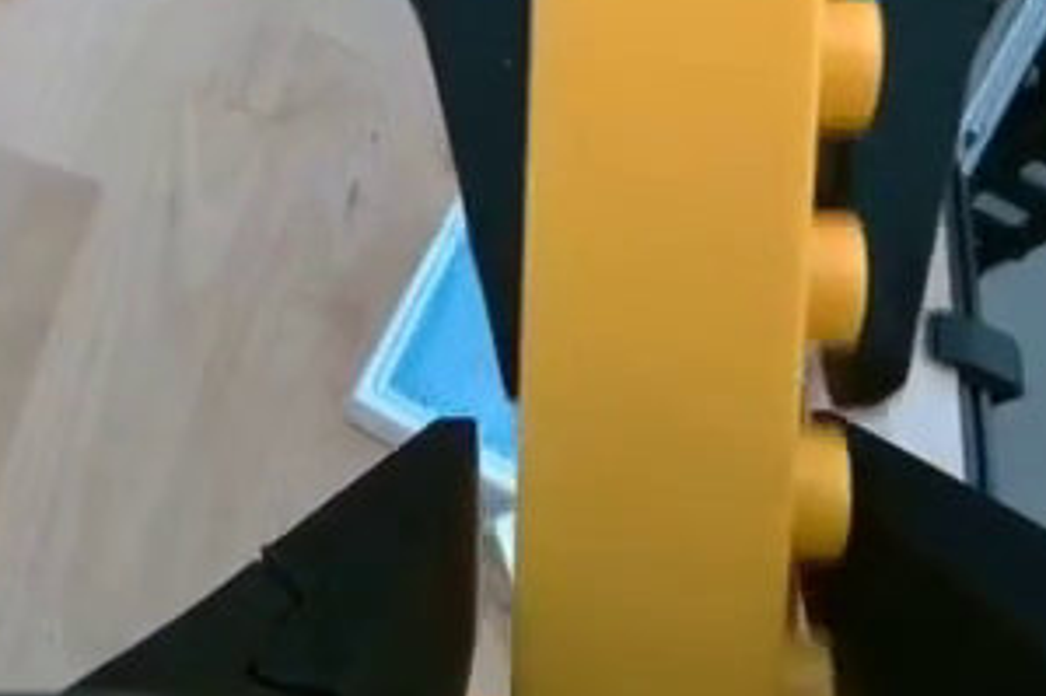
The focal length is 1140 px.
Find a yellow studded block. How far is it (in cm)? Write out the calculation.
Pixel: (708, 64)
Endpoints: (522, 373), (798, 385)
Size in the image = √((798 - 522)² + (385 - 373)²) = 276 px
Physical size ≈ 1.9 cm
Distance = focal length × physical size / size in the image = 1140 × 1.9 / 276 = 7.8 cm
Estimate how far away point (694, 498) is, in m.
0.077
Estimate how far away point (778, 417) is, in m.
0.077
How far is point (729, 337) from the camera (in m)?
0.076
